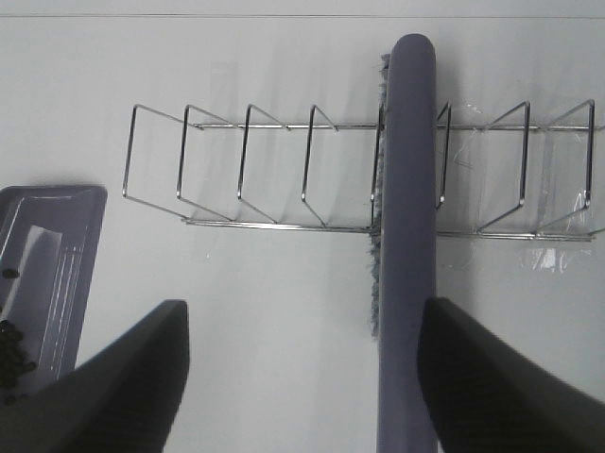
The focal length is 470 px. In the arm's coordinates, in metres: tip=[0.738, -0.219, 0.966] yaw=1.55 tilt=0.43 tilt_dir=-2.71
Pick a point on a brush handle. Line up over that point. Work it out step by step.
Brush handle: pixel (406, 245)
Going straight down, the gripper lands at: (357, 258)
Offset right in the image ≈ 0.032 m
Offset up in the image ≈ 0.015 m
Image right, in the arm's axes = (cos(yaw), sin(yaw)) = (cos(1.55), sin(1.55)) = (0.021, 1.000)
Image up, in the arm's axes = (-sin(yaw), cos(yaw)) = (-1.000, 0.021)
Move = offset right × image right + offset up × image up = 0.032 × (0.021, 1.000) + 0.015 × (-1.000, 0.021) = (-0.014, 0.032) m
Goal = tip + move = (0.738, -0.219) + (-0.014, 0.032) = (0.724, -0.187) m
Length of the move = √((-0.014)² + 0.032²) = 0.035 m
Lined up before moving (within 0.02 m)? 0.035 ≥ 0.02, so no
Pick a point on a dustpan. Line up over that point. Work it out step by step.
Dustpan: pixel (46, 274)
Going straight down, the gripper lands at: (357, 258)
Offset right in the image ≈ -0.263 m
Offset up in the image ≈ -0.017 m
Image right, in the arm's axes = (cos(yaw), sin(yaw)) = (cos(1.55), sin(1.55)) = (0.021, 1.000)
Image up, in the arm's axes = (-sin(yaw), cos(yaw)) = (-1.000, 0.021)
Move = offset right × image right + offset up × image up = -0.263 × (0.021, 1.000) + (-0.017) × (-1.000, 0.021) = (0.011, -0.263) m
Goal = tip + move = (0.738, -0.219) + (0.011, -0.263) = (0.749, -0.482) m
Length of the move = √(0.011² + (-0.263)²) = 0.263 m
Lined up before moving (within 0.02 m)? 0.263 ≥ 0.02, so no
